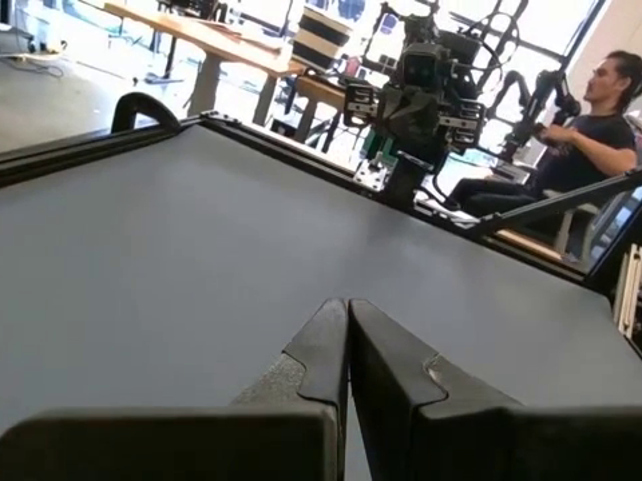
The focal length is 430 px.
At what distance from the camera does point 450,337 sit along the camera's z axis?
0.445 meters

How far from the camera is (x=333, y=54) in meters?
1.904

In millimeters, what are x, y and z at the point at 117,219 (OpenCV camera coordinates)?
(-193, -20, 401)

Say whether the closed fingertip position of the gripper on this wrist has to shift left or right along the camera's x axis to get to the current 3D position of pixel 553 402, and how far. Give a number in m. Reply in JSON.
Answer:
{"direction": "right", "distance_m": 0.212}

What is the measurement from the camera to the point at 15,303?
0.275 metres

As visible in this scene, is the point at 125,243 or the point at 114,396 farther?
the point at 125,243

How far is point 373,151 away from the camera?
0.698 meters

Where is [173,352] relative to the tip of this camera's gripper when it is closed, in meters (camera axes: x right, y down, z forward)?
(-0.107, 0.056, 0.181)

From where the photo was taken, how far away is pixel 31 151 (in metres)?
0.417

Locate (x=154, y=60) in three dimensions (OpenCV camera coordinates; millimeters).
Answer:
(-1319, -1423, 3375)

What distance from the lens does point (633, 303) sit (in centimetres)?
64.2

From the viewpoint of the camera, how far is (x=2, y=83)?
7.755 ft

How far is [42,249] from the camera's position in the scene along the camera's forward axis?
1.076ft

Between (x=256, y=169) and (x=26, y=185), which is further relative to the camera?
(x=256, y=169)

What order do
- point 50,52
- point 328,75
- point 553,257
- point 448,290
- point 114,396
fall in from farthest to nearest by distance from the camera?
point 50,52, point 328,75, point 553,257, point 448,290, point 114,396

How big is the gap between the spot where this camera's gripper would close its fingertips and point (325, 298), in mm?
313

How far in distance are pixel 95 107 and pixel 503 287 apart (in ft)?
8.762

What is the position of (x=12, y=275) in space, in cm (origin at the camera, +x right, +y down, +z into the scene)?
(-21.7, 2.5, 29.4)

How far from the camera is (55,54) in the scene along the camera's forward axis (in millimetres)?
3069

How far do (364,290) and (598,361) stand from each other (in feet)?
0.997

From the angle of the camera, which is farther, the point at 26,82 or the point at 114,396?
the point at 26,82

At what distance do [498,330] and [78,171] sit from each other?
1.627 feet

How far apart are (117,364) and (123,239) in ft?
0.478

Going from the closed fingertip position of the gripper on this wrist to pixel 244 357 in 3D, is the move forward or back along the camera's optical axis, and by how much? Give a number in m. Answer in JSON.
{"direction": "forward", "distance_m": 0.203}

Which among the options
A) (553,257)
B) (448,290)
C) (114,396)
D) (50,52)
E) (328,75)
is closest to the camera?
(114,396)

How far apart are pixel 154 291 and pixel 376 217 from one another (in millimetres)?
402

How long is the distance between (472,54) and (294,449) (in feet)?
2.090
